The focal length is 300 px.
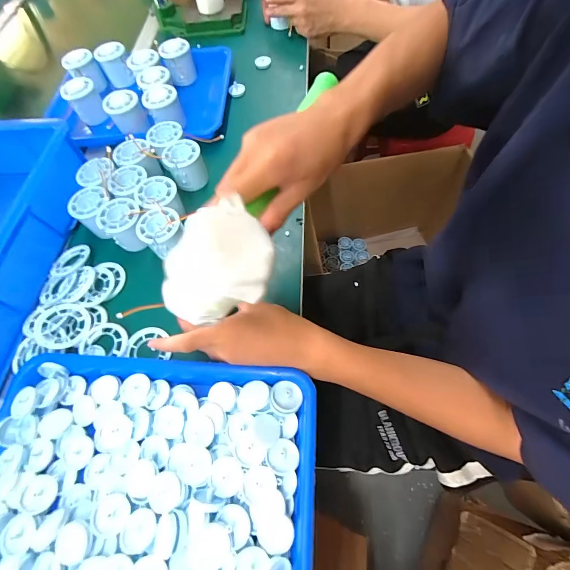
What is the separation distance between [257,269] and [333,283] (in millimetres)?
412

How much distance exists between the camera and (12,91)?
57.50 inches

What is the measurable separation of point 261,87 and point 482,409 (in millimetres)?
620

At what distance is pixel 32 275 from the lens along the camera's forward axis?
42.4 cm

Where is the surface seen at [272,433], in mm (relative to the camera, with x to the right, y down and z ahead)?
(-12, 144, 295)

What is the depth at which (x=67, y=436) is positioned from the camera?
1.048 feet

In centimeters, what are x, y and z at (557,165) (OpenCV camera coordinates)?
(19.7, -8.6, 22.0)

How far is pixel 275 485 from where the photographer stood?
27.2 centimetres

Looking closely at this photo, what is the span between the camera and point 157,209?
15.58 inches

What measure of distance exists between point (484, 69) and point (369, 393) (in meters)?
0.33

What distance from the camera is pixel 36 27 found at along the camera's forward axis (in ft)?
3.23

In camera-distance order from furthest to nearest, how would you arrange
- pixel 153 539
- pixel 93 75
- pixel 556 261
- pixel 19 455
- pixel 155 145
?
pixel 93 75 > pixel 155 145 > pixel 19 455 > pixel 153 539 > pixel 556 261

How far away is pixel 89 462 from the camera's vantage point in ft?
1.01

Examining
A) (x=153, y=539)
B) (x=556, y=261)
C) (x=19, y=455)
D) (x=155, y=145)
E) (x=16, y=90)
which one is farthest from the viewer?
(x=16, y=90)

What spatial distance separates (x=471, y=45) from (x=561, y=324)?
25.7cm

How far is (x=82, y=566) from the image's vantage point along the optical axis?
25.8 centimetres

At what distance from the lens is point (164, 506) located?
0.27 metres

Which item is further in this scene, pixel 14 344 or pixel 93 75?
pixel 93 75

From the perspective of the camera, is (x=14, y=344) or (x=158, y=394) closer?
(x=158, y=394)

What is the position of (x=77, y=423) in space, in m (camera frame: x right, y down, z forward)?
(-0.223, 0.149, 0.327)

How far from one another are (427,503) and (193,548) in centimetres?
86.9

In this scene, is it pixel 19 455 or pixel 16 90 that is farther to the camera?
pixel 16 90

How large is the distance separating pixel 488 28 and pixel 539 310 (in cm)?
24.6
